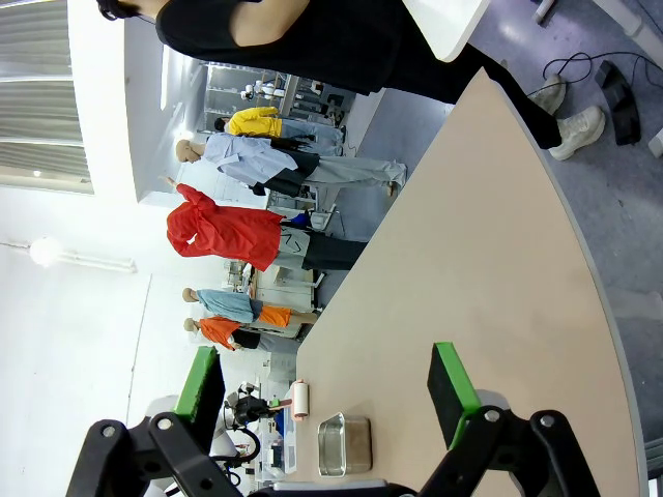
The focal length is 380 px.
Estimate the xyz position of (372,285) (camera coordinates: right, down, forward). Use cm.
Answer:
(8.1, 6.2, 75.8)

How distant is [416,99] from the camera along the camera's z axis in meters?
2.71

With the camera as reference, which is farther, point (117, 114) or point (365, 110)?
point (365, 110)

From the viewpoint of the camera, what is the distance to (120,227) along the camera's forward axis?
4815 millimetres

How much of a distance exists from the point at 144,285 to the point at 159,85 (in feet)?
9.87

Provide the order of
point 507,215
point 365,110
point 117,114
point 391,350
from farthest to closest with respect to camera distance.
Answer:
point 365,110 > point 117,114 > point 391,350 > point 507,215

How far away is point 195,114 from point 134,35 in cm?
279.6

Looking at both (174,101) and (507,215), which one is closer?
(507,215)

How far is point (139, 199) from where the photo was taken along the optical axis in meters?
4.58

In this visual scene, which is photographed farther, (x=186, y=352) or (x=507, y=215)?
(x=186, y=352)

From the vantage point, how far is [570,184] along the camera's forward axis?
3.989 ft

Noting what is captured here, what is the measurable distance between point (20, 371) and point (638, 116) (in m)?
6.45

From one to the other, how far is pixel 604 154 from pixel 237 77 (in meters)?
5.55

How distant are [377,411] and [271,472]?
2013mm

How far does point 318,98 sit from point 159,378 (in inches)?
177.61

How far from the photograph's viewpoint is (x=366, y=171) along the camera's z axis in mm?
2649

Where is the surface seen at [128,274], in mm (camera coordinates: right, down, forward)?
(-3171, 312, 5253)

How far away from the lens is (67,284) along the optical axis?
470.4cm

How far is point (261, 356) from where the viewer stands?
17.970 ft

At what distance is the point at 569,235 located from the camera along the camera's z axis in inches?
11.96

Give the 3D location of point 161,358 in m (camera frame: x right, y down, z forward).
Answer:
(-2.461, 1.492, 4.863)

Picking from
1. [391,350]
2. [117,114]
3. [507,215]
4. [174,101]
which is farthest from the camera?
[174,101]

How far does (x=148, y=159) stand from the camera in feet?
14.57
